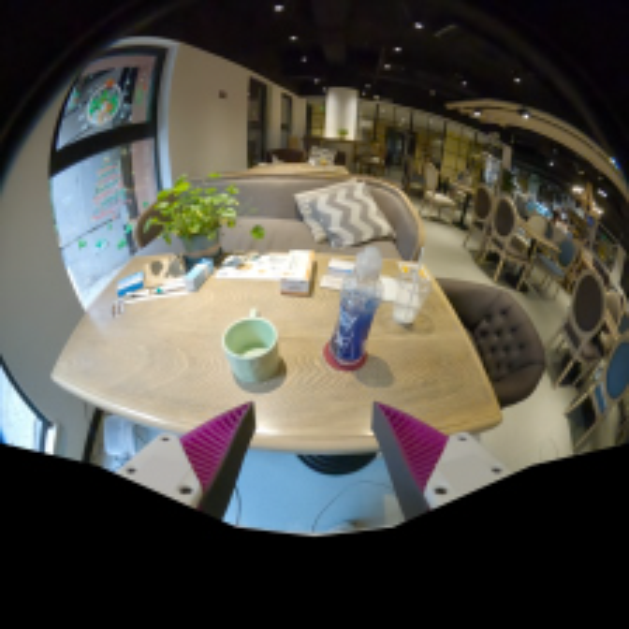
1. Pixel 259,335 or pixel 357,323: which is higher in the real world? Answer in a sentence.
It's pixel 357,323.
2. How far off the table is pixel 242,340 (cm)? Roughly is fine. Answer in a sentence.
Its height is 4 centimetres.
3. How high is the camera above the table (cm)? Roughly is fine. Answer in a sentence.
The camera is at 39 centimetres.
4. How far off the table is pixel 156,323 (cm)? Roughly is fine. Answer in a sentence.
Its height is 0 centimetres.
